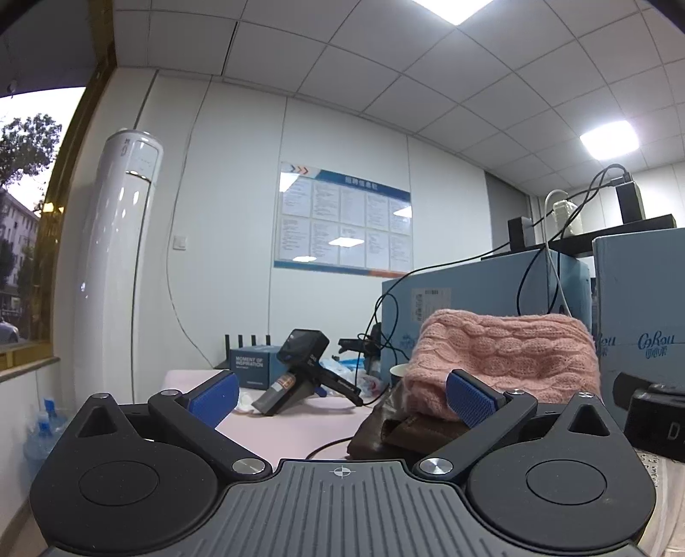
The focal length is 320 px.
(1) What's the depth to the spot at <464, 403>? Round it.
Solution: about 5 inches
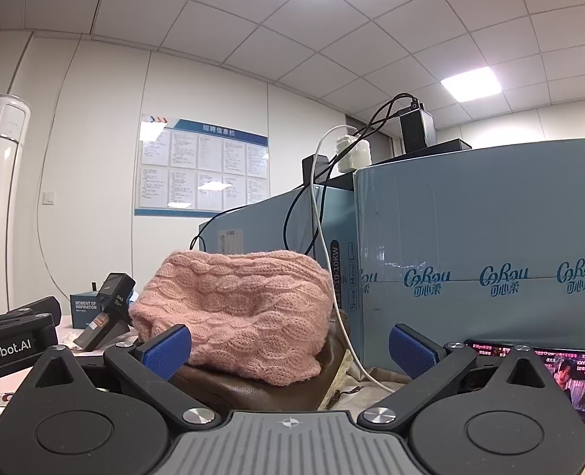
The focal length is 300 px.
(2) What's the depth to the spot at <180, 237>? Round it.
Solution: about 84 inches
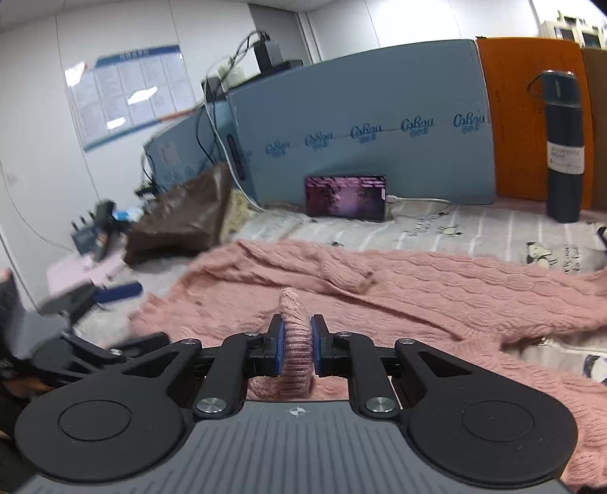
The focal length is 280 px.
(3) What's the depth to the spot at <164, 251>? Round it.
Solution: about 19 inches
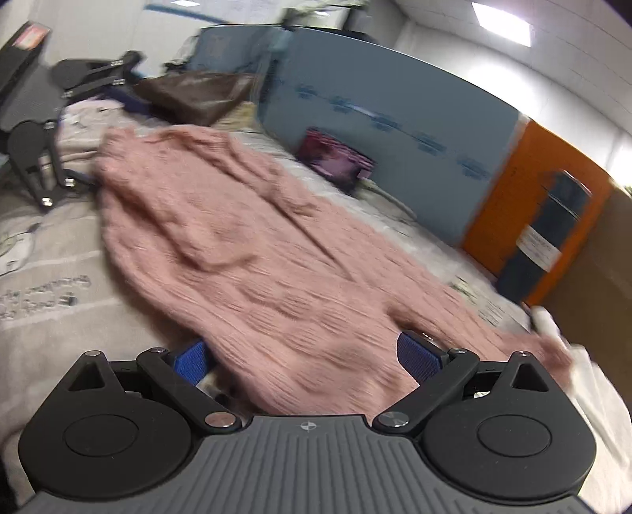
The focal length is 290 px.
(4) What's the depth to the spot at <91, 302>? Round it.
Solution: about 5 inches
